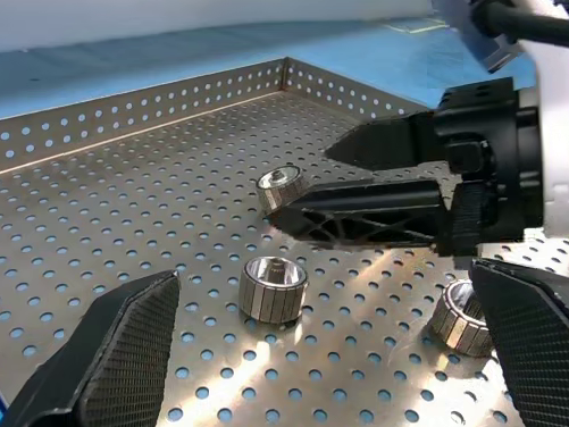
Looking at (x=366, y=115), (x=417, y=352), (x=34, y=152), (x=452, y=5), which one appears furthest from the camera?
(x=366, y=115)

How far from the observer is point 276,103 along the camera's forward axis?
48.9 centimetres

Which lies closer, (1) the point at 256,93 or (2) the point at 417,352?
(2) the point at 417,352

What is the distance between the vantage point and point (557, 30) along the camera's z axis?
118 millimetres

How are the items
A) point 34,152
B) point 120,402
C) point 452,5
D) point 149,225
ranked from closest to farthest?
point 120,402
point 452,5
point 149,225
point 34,152

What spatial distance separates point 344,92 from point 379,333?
29.8 cm

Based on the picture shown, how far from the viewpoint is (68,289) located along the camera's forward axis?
0.245m

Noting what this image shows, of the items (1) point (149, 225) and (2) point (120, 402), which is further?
(1) point (149, 225)

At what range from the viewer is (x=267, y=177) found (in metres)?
0.335

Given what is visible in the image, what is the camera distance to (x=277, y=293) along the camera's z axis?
0.747 ft

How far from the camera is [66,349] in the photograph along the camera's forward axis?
0.069 meters

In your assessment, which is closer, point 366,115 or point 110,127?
point 110,127

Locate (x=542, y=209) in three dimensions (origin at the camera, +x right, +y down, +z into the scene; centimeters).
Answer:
(9.0, -0.1, 15.5)

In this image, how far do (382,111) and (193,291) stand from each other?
0.943 ft

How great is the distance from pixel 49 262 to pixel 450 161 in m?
0.225

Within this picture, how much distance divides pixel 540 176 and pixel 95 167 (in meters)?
0.307

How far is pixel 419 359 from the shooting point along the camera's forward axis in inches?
9.16

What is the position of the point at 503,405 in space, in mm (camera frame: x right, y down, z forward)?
(106, 93, 214)

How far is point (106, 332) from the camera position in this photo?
7.2 cm

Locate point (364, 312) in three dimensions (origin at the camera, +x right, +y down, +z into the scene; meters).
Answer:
(0.045, 0.056, 0.252)

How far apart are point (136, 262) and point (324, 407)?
0.453 ft

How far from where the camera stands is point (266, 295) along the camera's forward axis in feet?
0.754

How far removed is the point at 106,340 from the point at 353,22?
0.875 meters
